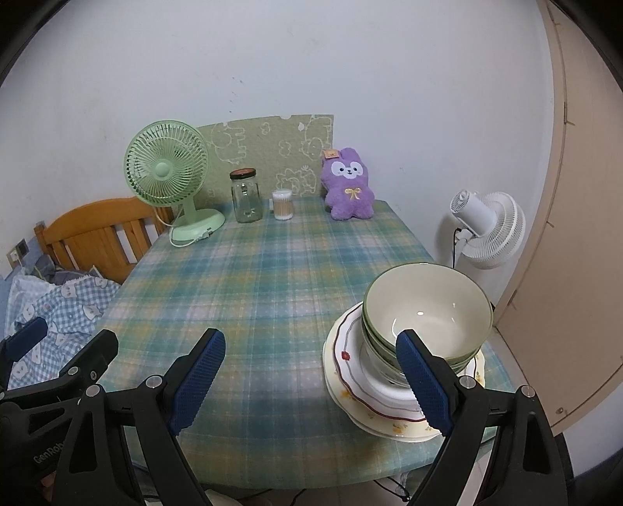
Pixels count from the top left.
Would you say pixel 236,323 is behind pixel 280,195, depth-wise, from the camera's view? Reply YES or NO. NO
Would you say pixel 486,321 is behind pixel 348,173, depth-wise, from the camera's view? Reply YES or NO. NO
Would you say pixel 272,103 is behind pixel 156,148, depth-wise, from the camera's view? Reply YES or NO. YES
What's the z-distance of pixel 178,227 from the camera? about 0.603 metres
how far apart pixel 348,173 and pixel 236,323 about 0.478 metres
